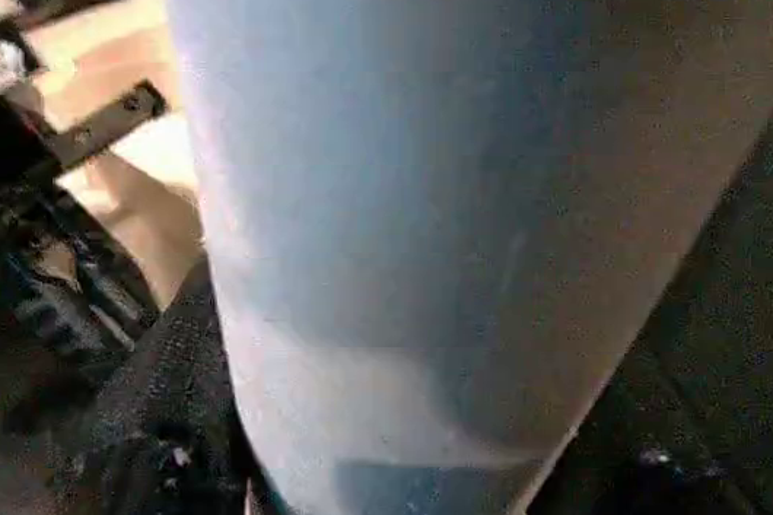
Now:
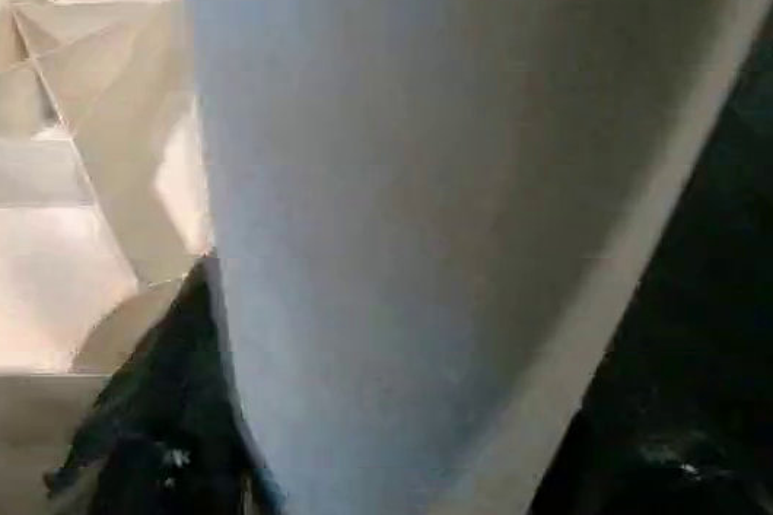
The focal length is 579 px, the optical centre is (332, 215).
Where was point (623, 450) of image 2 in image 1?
on the gripper
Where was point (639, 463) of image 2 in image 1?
on the gripper
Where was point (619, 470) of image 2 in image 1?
on the gripper
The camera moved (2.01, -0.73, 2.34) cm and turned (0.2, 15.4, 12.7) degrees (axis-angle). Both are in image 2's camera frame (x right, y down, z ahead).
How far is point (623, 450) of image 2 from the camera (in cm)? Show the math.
Same point in image 1: it moves with the camera, so can't triangulate
Estimated depth ≈ 6.7 cm
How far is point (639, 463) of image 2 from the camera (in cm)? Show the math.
Same point in image 1: it moves with the camera, so can't triangulate
Estimated depth ≈ 6.5 cm
